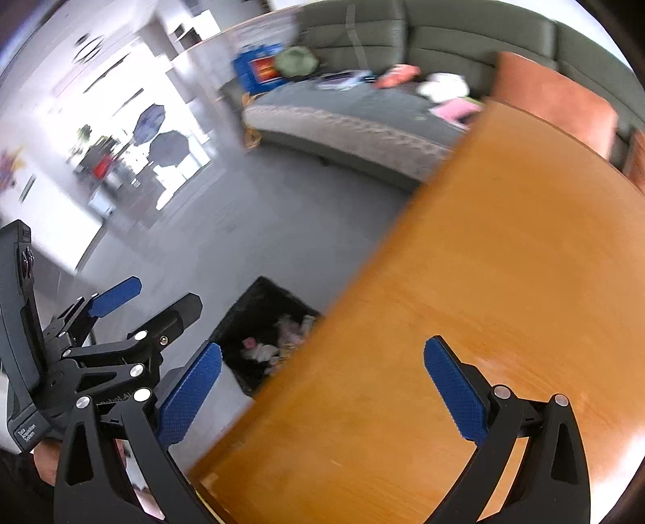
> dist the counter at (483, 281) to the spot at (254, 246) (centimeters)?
Estimated: 113.8 cm.
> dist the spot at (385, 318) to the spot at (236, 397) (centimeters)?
Estimated: 90.5 cm.
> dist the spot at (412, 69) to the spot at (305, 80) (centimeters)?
Estimated: 62.5 cm.
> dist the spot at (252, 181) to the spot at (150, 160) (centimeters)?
Estimated: 252.9 cm.
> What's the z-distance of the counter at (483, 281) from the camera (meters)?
It's 0.189 m away.
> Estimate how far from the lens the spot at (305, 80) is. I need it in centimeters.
Maybe 112.1 cm.
